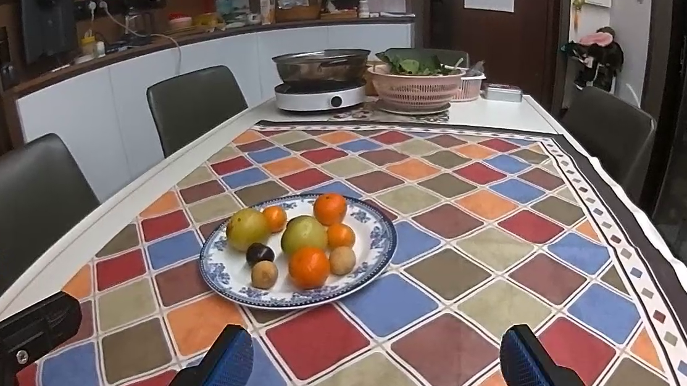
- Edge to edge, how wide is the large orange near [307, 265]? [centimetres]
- 3.8 cm.
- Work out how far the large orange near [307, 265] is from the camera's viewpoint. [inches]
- 13.5 in.
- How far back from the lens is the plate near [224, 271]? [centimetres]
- 37.4 cm.
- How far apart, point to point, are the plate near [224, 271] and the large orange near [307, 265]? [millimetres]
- 101 mm.
